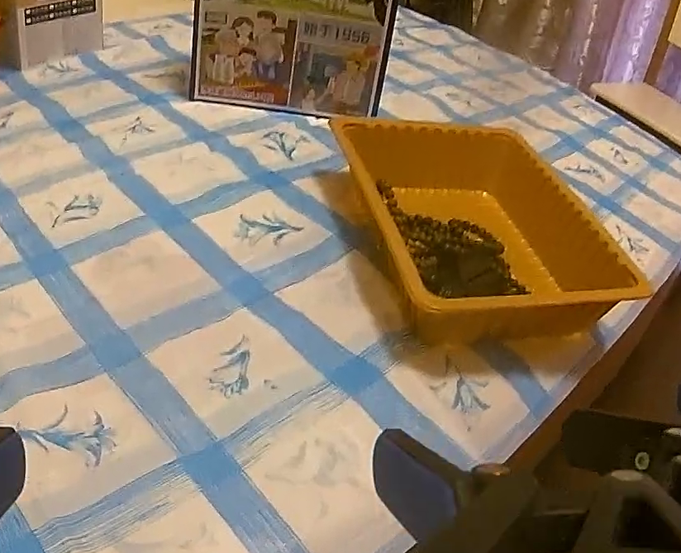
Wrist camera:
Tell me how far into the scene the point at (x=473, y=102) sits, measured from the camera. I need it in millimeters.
875mm from the camera.
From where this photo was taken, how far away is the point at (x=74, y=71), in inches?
Depth: 29.0in.
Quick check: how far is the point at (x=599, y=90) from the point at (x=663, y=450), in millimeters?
Around 1376mm, point to point.
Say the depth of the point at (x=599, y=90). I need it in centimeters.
The depth is 133.0cm.
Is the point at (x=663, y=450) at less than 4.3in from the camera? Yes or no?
No
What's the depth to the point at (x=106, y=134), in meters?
Its depth is about 0.615m.
